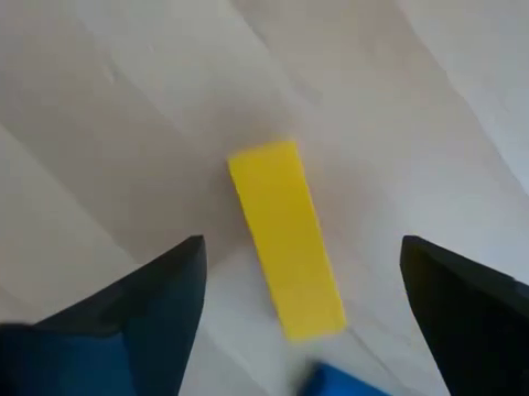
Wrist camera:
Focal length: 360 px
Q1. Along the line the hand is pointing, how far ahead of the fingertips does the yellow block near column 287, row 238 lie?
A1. 1.5 cm ahead.

